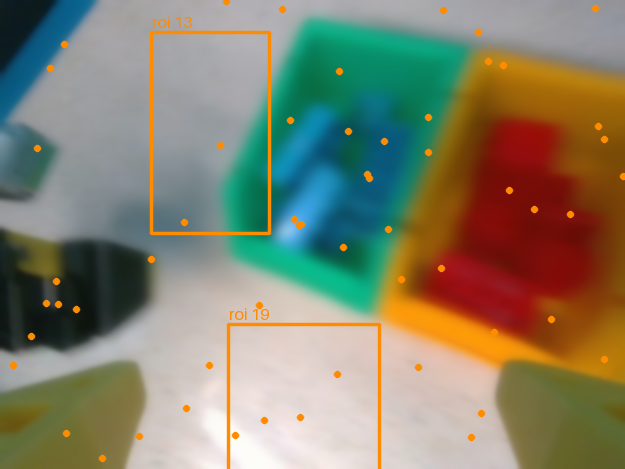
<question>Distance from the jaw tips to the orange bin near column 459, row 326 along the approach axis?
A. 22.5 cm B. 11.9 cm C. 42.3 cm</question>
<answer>B</answer>
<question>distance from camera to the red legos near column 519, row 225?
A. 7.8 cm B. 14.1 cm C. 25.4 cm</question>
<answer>C</answer>
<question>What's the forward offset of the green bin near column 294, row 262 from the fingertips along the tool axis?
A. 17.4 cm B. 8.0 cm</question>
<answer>A</answer>
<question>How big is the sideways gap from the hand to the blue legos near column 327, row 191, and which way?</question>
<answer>0.7 cm right</answer>
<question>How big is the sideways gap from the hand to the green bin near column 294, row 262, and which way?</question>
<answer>1.6 cm left</answer>
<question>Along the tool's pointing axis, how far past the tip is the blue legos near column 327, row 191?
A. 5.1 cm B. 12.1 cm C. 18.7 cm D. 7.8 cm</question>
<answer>C</answer>
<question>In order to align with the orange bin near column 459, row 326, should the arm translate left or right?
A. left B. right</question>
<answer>B</answer>
